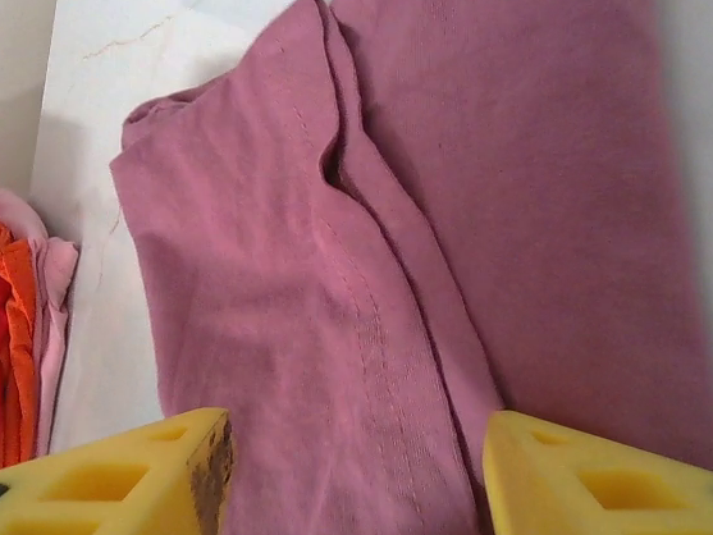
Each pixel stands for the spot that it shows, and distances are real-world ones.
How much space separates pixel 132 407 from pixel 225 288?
13.4cm

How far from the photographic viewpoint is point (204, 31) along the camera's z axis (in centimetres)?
20.6

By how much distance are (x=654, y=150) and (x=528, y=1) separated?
39 millimetres

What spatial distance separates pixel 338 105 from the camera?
5.04 inches

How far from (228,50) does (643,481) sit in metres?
0.189

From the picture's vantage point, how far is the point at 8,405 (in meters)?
0.316

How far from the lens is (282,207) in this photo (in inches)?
5.57

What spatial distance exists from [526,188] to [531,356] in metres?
0.033

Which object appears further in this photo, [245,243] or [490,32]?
[245,243]

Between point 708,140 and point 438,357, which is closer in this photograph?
point 708,140

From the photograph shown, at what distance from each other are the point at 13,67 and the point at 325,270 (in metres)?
0.443

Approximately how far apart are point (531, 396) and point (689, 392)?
0.085ft

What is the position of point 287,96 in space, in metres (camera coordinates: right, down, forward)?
(-0.019, -0.048, 0.138)

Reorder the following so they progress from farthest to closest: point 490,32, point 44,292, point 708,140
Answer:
point 44,292, point 490,32, point 708,140

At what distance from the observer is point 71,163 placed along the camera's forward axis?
32.6 centimetres

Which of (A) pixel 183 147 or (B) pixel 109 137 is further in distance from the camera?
(B) pixel 109 137

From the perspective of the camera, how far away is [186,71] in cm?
21.6

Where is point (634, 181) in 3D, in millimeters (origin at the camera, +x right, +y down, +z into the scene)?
(49, -15, 89)

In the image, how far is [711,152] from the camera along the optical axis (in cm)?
8.4

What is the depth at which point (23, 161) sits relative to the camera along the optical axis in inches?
17.70

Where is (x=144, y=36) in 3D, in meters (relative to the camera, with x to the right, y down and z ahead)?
(-0.108, -0.118, 0.250)

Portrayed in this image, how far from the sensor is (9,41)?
411 mm

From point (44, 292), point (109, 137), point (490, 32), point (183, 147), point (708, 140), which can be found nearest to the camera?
point (708, 140)
